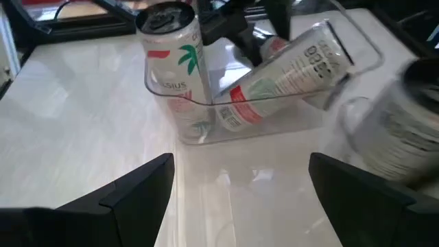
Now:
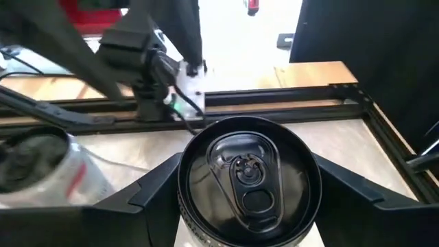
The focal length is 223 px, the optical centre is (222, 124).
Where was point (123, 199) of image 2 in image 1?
on the gripper
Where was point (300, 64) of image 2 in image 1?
out of view
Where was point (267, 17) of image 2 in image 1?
out of view
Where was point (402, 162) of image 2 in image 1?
[393, 25]
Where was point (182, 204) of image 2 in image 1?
on the gripper
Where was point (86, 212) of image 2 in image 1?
on the gripper
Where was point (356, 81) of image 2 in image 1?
out of view
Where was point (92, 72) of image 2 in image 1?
moved
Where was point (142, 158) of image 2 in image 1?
hidden
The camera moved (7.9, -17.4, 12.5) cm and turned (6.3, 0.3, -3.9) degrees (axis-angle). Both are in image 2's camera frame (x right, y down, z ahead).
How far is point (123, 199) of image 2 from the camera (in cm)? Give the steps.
In image 1: it moves with the camera, so can't triangulate
Estimated depth ≈ 6.2 cm
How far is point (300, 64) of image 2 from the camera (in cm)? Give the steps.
In image 1: out of view, so can't triangulate
Estimated depth ≈ 51.3 cm
